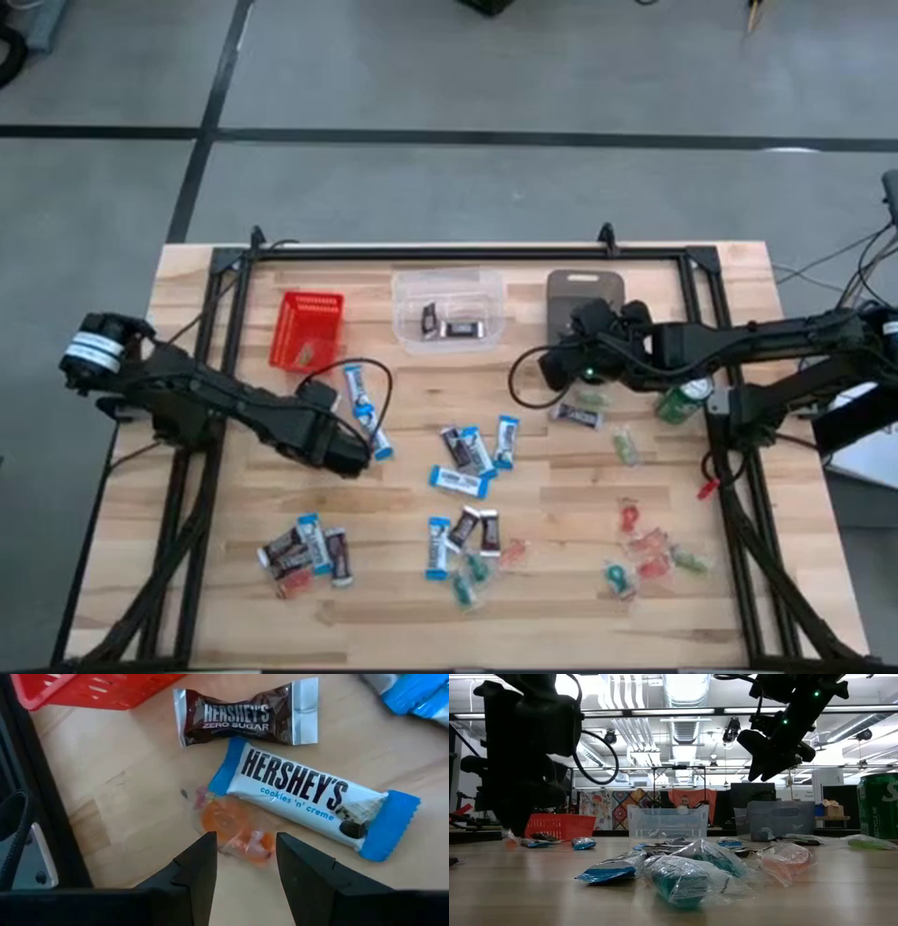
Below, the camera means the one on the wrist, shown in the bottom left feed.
- gripper tip distance to the glossy blue-and-white bar @ (309, 795): 4 centimetres
